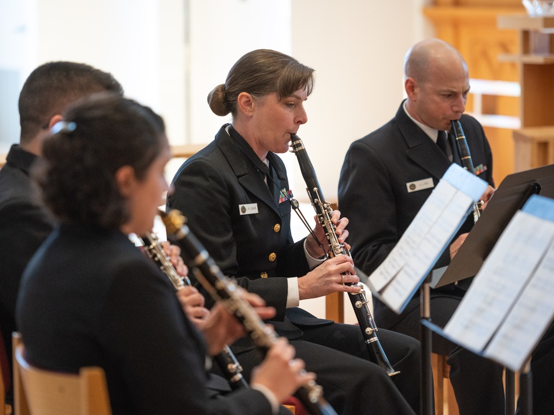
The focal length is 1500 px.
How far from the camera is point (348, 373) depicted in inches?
154

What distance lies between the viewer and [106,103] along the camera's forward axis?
8.42 ft

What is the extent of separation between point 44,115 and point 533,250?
4.59ft

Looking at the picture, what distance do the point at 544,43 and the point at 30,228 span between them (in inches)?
249

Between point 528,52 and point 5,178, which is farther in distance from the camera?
point 528,52

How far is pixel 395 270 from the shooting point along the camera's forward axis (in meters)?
3.48

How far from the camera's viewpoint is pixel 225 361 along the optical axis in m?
3.42

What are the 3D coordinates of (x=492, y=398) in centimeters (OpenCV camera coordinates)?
(66, 59, 462)

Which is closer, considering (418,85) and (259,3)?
(418,85)

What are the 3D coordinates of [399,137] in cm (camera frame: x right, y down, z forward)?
(44, -25, 539)

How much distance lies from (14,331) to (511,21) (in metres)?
6.02

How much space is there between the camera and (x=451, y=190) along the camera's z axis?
343cm

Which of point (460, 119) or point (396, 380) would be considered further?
point (460, 119)

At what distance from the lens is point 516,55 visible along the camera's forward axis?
30.7 feet

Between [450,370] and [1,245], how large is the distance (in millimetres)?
1972

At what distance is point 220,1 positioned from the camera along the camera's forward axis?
12.5 m

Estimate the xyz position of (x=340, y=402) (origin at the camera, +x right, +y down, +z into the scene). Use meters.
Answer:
(0.17, 0.51, 3.92)

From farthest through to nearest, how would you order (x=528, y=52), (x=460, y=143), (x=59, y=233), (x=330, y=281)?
1. (x=528, y=52)
2. (x=460, y=143)
3. (x=330, y=281)
4. (x=59, y=233)

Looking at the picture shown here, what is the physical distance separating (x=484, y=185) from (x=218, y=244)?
1.04 m

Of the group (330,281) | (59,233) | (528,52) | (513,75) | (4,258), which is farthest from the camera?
(513,75)

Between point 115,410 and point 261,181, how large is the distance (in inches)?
76.5

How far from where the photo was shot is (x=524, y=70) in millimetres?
9451

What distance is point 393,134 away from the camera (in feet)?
17.7
